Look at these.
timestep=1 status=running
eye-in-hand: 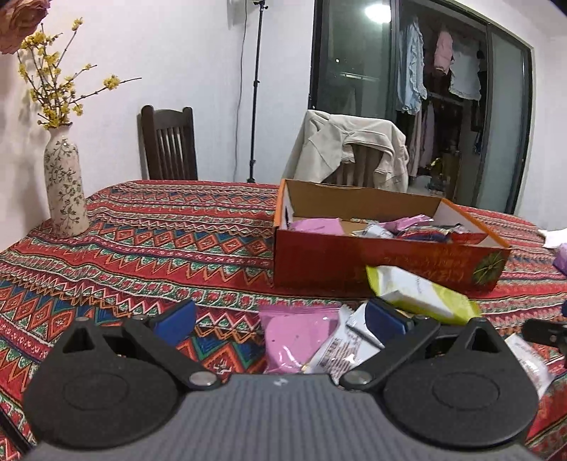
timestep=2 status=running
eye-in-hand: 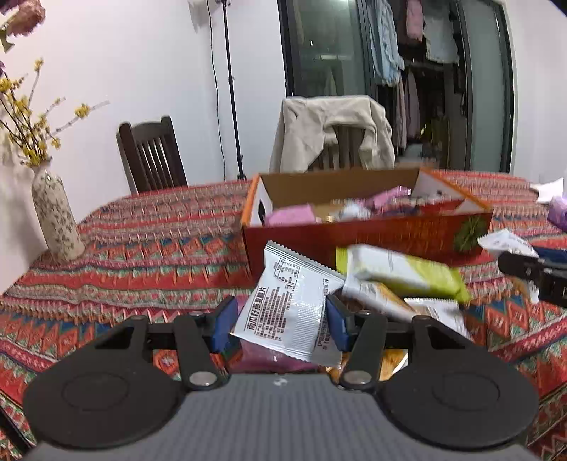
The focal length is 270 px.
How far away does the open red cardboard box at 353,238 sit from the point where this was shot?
280 mm
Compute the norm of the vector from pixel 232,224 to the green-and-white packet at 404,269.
303 mm
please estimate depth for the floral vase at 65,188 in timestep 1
321 mm
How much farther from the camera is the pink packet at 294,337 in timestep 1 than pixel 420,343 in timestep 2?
122 mm
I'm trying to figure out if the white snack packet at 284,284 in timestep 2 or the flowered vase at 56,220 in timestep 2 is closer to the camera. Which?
the white snack packet
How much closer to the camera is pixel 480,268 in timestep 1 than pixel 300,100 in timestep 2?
822 mm
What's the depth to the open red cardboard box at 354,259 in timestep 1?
269 mm
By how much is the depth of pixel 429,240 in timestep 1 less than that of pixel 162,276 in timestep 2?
62 mm
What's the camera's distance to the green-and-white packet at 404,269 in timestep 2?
245 mm
